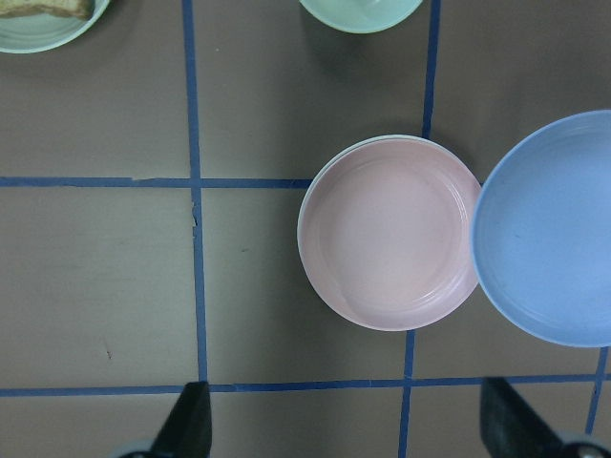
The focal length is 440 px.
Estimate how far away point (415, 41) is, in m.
0.46
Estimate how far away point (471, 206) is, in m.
0.49
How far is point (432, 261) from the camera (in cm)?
50.4
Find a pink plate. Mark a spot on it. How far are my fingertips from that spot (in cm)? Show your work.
Where the fingertips would meet: at (342, 389), depth ≈ 16.0 cm
Pink plate: at (387, 212), depth ≈ 49.2 cm
Ahead = object depth - fingertip depth = 49.2 - 16.0 = 33.2 cm
Right of the fingertips ≈ 7.4 cm
Down from the fingertips ≈ -7.6 cm
Distance = sqrt(ahead^2 + right^2 + down^2) = sqrt(33.2^2 + 7.4^2 + (-7.6)^2) = 34.9 cm
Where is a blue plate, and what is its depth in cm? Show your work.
Location: (541, 218)
Edges: (541, 129), (541, 338)
Apparent size = 338 - 129 = 209 px
Actual size ≈ 20.5 cm
Depth = focal length * actual size / apparent size = 440 * 20.5 / 209 = 43.2 cm
